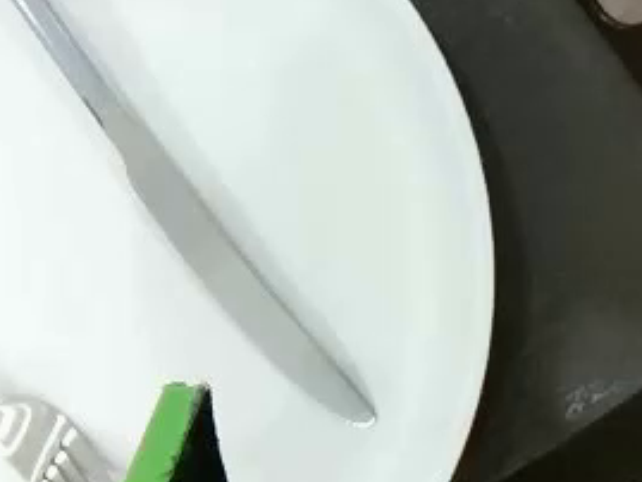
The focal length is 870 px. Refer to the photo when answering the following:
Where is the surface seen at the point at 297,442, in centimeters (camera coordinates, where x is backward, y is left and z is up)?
(-23.7, 0.7, -5.6)

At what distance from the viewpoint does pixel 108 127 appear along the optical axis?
25.0cm

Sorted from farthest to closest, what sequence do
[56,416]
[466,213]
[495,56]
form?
[56,416]
[495,56]
[466,213]

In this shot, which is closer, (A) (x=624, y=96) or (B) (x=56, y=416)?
(A) (x=624, y=96)

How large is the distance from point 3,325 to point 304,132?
116 millimetres

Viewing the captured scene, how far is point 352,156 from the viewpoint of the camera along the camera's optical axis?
23.0cm

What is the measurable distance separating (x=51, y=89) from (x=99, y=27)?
25mm

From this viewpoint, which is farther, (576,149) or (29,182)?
(29,182)

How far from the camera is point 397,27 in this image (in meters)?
0.220

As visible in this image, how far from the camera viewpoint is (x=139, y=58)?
251mm

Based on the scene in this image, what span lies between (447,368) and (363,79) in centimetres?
7.8

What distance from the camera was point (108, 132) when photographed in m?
0.250

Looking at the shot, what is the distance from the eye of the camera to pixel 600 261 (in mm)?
229

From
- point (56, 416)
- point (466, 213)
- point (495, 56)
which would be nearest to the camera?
point (466, 213)

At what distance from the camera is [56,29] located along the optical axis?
0.248 meters

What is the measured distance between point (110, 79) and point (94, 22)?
0.019m

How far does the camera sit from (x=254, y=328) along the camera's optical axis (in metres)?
0.240

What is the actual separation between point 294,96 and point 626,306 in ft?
0.354

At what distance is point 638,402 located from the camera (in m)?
0.224

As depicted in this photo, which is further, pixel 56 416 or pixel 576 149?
pixel 56 416

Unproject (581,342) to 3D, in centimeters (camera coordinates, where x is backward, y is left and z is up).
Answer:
(-23.0, -7.1, -2.9)

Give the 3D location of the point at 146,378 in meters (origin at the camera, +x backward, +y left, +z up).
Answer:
(-0.251, 0.052, -0.041)
